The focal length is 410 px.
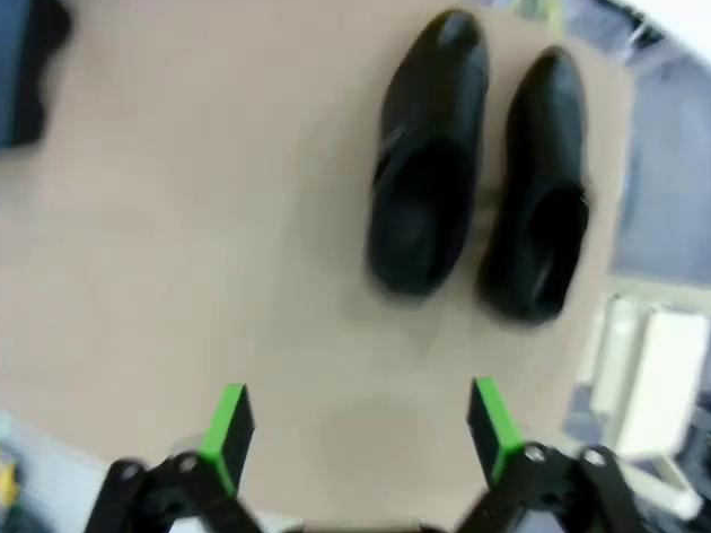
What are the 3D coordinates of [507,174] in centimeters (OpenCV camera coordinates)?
(14.6, -8.9, 37.0)

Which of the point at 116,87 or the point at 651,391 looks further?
the point at 651,391

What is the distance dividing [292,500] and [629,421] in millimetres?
655

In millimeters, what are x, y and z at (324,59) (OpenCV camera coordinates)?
(-30, -202, 364)

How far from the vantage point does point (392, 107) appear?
341mm

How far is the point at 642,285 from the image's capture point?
26.44 inches

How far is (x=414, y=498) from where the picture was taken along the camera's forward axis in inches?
16.02

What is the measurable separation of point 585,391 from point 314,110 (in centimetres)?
107.6

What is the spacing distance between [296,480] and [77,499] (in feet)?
1.701

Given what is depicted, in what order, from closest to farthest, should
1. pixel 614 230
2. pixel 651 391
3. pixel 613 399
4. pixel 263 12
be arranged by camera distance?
pixel 263 12 < pixel 614 230 < pixel 651 391 < pixel 613 399

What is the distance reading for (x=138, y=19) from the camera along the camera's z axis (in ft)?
1.150

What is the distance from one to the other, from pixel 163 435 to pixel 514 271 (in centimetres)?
39.7

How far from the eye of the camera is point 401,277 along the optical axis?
11.99 inches

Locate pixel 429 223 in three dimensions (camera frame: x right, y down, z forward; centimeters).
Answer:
(5.8, -3.4, 31.9)

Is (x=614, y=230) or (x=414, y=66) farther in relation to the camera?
(x=614, y=230)

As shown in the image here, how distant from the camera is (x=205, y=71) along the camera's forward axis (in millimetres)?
362

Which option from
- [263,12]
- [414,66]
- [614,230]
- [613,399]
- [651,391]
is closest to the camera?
[414,66]

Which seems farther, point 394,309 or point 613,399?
point 613,399

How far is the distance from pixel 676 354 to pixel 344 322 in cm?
71.6

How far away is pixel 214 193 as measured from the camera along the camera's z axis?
375 mm

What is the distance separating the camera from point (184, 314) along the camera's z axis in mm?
385

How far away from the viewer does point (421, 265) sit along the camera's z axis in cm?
31.2

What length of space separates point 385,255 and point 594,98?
309 millimetres
